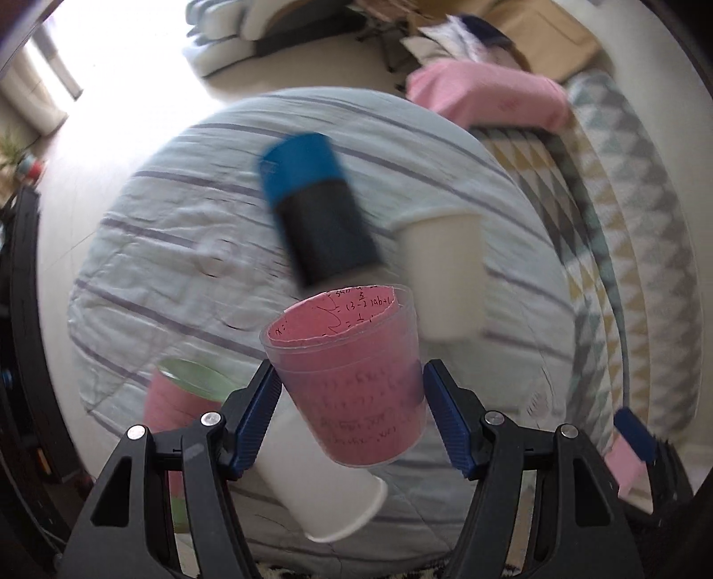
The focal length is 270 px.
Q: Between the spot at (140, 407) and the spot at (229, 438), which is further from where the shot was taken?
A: The spot at (140, 407).
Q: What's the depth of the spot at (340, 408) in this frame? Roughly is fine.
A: About 9 centimetres.
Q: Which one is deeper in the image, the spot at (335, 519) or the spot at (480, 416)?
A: The spot at (335, 519).
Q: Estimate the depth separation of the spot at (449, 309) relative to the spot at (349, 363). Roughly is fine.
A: About 9 centimetres.
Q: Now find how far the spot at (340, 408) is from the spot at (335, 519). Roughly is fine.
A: About 11 centimetres.
